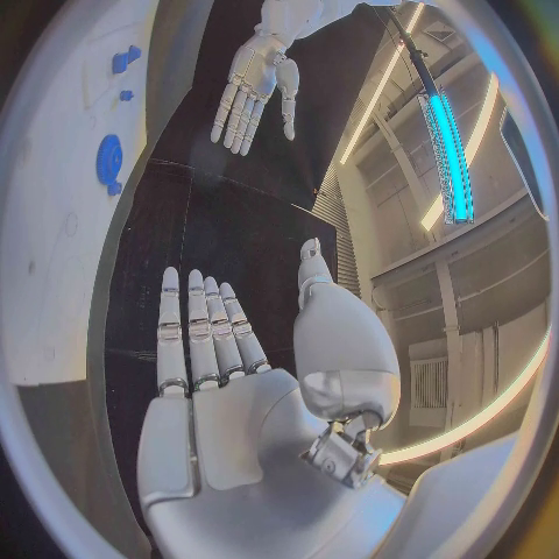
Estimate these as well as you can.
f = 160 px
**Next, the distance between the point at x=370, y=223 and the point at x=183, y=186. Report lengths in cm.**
233.7

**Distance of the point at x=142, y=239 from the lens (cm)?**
48.5

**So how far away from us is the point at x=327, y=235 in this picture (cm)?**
114.3

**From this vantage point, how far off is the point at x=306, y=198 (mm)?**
1083

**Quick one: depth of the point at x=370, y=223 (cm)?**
201.5

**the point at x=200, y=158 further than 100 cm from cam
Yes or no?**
No

